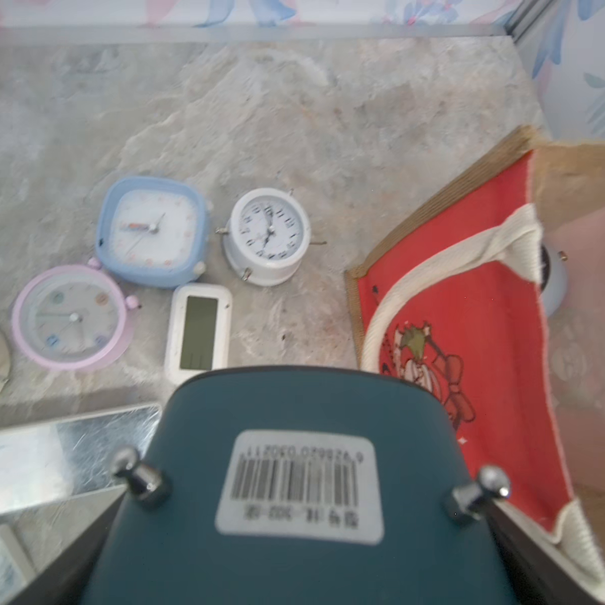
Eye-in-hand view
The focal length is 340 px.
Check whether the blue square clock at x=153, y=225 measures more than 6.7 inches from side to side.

No

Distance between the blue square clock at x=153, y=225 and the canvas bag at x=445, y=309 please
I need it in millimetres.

Estimated: 260 millimetres.

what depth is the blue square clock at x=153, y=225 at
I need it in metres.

0.310 metres, roughly.

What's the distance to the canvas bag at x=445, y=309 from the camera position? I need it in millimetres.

The canvas bag at x=445, y=309 sits about 240 millimetres away.

